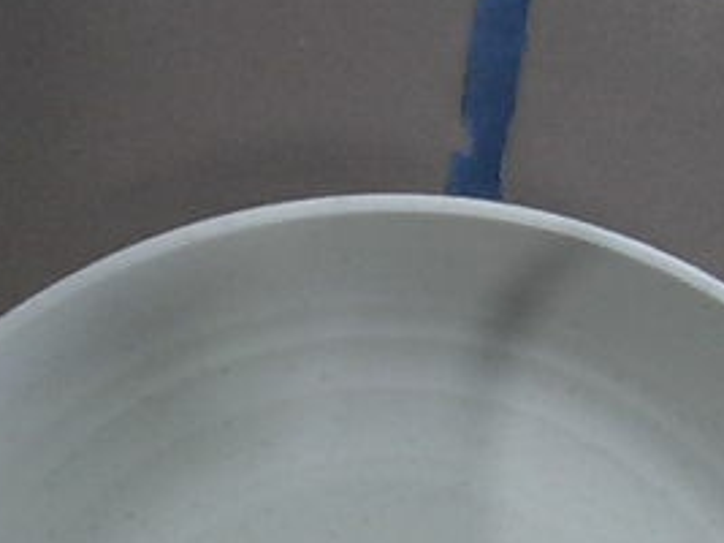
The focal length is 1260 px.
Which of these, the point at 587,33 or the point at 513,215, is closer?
the point at 513,215

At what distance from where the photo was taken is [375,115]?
0.224m

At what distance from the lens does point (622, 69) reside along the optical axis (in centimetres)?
22.8

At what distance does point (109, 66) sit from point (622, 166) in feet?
0.298

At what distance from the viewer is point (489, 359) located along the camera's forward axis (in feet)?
0.694

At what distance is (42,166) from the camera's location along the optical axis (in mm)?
220

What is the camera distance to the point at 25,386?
193 millimetres

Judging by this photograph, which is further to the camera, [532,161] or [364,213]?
[532,161]

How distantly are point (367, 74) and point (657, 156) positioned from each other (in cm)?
5.3

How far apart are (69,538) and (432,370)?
0.218 feet

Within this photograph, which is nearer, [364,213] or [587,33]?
[364,213]

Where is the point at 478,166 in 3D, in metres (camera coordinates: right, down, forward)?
(0.020, -0.018, 0.224)

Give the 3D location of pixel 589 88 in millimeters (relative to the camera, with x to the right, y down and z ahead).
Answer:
(40, -32, 227)

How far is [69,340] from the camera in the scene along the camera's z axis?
0.632 feet

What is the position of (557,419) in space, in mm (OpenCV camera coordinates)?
(33, 25, 213)

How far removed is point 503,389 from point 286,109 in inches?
2.42

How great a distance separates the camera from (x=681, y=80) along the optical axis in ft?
0.747

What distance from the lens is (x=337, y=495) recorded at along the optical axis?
0.689 feet

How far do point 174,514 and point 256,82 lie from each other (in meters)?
0.076

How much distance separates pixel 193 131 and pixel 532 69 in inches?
2.37

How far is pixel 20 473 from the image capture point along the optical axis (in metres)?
0.199
